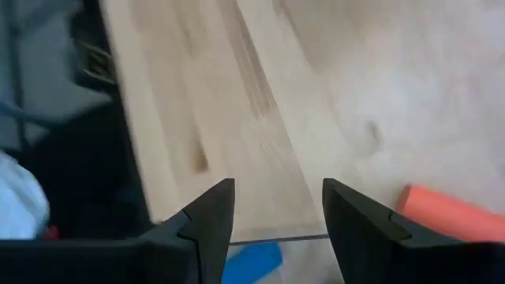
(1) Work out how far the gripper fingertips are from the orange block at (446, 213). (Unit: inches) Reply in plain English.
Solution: My estimate: 6.3 inches.
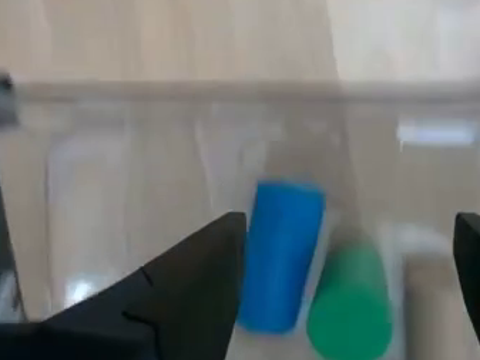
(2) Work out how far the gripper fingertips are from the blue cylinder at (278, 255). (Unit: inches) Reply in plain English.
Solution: My estimate: 3.7 inches.
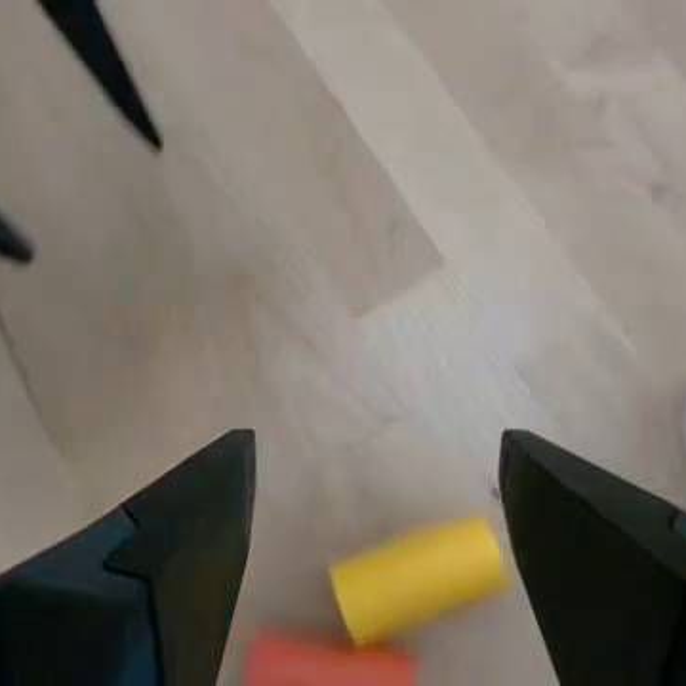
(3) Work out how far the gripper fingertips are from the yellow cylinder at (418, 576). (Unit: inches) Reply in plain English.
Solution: My estimate: 5.1 inches.
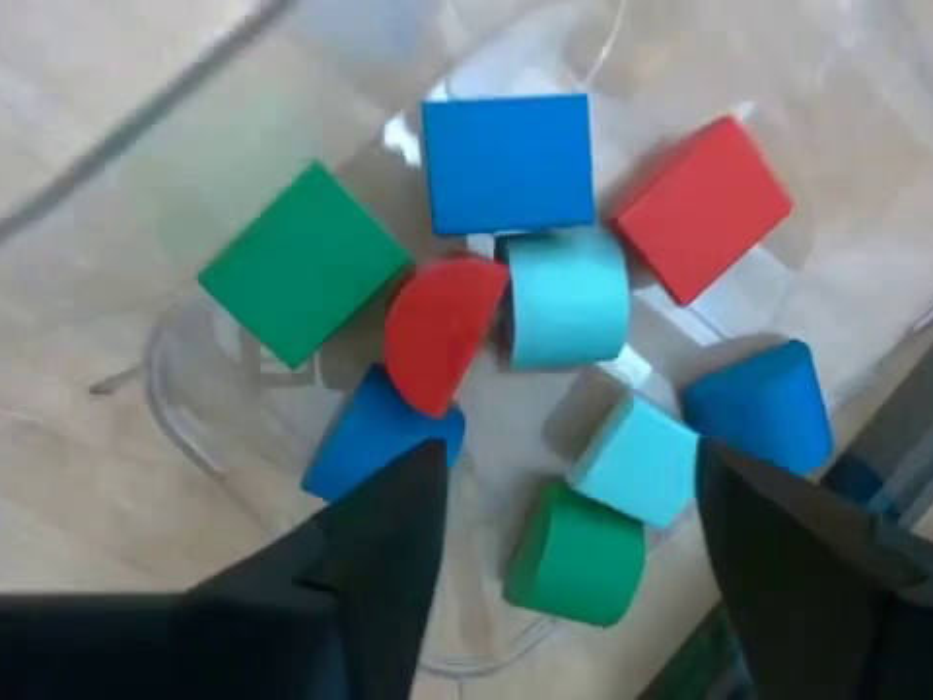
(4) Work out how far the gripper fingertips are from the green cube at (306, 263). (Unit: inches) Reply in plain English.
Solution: My estimate: 3.0 inches.
